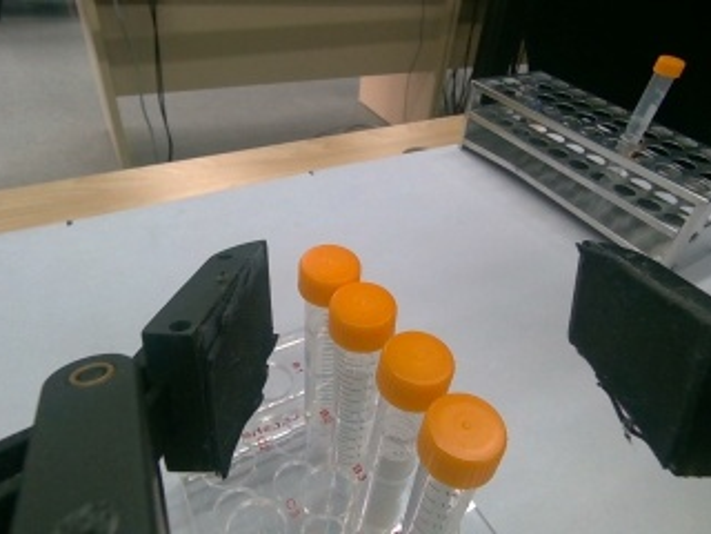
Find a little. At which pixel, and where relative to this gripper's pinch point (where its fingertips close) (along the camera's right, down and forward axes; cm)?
(649, 101), offset (24.2, -14.6, 29.5)

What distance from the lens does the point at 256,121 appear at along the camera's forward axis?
2.116 metres

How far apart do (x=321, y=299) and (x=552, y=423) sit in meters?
0.175

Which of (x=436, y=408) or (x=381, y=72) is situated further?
(x=381, y=72)

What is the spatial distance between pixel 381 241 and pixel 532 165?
0.590ft

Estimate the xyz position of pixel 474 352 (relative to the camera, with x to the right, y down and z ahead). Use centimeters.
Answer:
(7.4, 5.3, 29.6)

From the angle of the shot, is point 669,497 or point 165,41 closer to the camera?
point 669,497

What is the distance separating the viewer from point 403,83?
2.054 metres

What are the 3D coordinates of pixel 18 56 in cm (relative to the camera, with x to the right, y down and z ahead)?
(-170.0, -106.3, 248.5)

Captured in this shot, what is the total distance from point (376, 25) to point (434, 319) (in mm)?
1494

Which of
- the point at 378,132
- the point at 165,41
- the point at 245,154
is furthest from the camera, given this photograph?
the point at 165,41

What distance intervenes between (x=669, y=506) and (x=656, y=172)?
9.14 inches

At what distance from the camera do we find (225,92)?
7.650 ft

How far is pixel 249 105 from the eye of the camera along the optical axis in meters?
2.237

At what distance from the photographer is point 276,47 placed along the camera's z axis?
1.482 m

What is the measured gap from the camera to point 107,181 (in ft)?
1.470

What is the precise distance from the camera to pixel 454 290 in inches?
13.37

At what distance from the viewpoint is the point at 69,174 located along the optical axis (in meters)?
1.666
